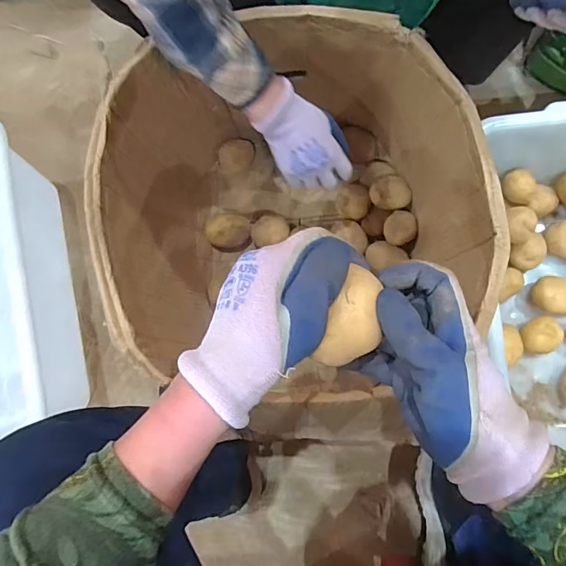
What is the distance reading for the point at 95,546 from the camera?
23.7 cm

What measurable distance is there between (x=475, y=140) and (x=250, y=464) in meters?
0.59

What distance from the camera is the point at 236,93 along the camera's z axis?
0.49m

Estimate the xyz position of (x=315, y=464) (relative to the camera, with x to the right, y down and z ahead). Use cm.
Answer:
(5.5, 30.0, 73.2)

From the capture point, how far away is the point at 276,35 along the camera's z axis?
540 millimetres

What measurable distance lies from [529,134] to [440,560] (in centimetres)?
66.7

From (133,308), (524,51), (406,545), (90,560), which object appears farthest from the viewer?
(524,51)

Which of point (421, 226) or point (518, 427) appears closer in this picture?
point (518, 427)

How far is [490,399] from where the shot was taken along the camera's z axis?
0.25m

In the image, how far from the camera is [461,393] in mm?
249

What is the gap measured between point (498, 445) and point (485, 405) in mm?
22

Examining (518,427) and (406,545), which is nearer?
(518,427)

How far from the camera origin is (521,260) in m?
0.70

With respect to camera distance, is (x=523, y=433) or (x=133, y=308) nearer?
(x=523, y=433)

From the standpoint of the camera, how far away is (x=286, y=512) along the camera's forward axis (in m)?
0.72

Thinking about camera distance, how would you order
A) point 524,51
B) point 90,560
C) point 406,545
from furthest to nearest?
point 524,51
point 406,545
point 90,560

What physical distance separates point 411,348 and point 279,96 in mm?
362

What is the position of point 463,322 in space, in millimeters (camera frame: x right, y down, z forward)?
(119, 26, 284)

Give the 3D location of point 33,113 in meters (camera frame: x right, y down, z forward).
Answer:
(-0.495, -0.340, 0.923)

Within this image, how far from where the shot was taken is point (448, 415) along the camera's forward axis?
253 mm

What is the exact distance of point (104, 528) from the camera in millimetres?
239

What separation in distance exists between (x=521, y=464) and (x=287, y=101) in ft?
1.43

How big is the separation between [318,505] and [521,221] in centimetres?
55.5
